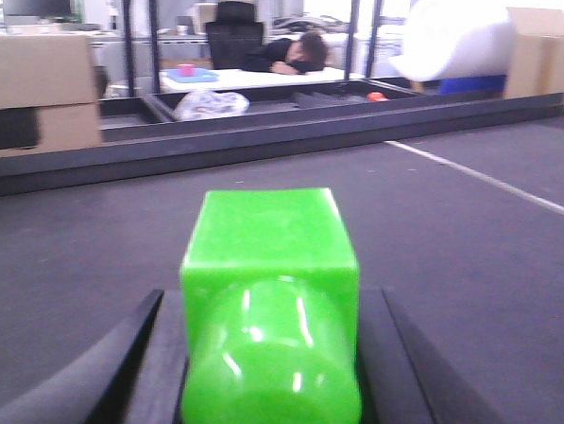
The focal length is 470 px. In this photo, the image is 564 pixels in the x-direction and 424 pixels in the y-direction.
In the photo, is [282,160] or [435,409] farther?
[282,160]

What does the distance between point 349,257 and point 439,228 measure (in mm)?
797

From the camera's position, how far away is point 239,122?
4.025 ft

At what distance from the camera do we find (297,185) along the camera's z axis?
0.98m

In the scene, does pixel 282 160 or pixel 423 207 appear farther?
pixel 282 160

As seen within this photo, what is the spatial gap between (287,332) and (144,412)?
0.095ft

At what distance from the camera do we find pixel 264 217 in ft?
0.37

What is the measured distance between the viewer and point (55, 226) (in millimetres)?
804

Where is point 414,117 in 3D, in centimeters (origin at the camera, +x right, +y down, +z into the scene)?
(37.6, -26.8, 133.1)

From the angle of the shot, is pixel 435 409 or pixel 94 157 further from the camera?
pixel 94 157

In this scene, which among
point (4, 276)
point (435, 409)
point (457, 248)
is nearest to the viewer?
point (435, 409)

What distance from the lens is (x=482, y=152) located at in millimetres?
1235

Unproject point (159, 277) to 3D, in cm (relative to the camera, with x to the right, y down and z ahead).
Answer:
(-18.0, 9.6, 68.5)

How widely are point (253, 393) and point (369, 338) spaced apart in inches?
1.25

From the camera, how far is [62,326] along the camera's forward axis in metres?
0.59

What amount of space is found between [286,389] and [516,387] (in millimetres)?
530

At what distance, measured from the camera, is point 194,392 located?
0.267 ft

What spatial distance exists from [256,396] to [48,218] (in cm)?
86.1

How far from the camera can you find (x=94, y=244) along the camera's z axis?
29.86 inches

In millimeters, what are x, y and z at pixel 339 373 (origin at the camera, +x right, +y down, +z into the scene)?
(10, 27, 81)

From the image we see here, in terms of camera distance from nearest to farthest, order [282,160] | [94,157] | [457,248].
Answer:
[457,248]
[94,157]
[282,160]

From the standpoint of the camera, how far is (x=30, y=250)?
0.73 metres

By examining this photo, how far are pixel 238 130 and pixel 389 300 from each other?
41.20 inches
